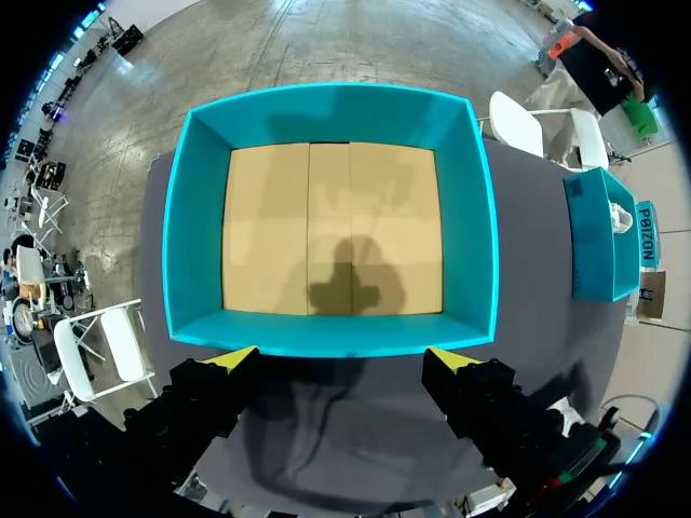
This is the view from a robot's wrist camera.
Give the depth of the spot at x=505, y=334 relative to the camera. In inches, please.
13.6 inches
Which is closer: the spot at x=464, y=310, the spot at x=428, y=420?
The spot at x=464, y=310
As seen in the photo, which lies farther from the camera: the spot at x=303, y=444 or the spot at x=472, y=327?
The spot at x=303, y=444
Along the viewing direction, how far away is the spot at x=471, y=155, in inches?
8.8 inches
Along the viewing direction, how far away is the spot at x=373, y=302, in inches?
13.3 inches
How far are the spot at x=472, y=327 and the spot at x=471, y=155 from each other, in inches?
8.3 inches
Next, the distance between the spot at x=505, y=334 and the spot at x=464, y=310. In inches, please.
7.3 inches
